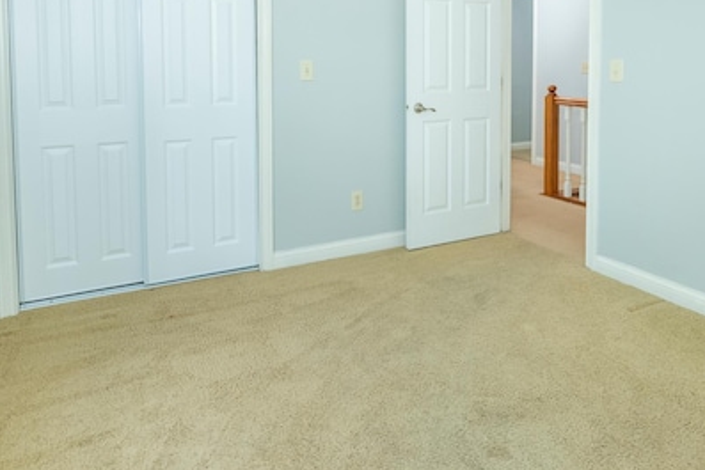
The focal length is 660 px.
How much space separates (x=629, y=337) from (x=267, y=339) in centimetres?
152

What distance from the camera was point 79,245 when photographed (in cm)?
339

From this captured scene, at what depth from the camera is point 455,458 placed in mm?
1961

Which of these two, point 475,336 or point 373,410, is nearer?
point 373,410

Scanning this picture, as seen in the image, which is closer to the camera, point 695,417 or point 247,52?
point 695,417

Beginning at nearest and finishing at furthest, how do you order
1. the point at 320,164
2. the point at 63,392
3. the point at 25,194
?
the point at 63,392
the point at 25,194
the point at 320,164

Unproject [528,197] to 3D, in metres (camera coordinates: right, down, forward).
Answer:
(1.55, -0.33, 5.71)

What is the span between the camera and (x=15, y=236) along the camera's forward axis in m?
3.20

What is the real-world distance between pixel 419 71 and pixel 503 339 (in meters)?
1.83

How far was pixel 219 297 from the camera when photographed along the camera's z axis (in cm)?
340

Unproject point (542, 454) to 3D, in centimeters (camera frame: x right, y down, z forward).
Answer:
(56, 64, 195)

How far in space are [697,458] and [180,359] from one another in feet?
6.13

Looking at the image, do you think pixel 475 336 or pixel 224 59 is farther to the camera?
pixel 224 59

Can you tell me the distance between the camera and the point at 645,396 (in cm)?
224

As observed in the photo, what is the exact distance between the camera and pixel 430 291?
133 inches

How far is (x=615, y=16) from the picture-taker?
127 inches

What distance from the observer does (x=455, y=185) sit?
418cm

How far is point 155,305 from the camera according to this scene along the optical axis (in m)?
3.31

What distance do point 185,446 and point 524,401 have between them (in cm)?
109

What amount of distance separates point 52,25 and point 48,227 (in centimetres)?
94

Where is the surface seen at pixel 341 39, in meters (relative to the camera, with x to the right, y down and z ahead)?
(-0.06, -1.12, 3.75)

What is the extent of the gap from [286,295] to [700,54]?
7.44 ft

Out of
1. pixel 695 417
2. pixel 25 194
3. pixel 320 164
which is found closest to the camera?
pixel 695 417
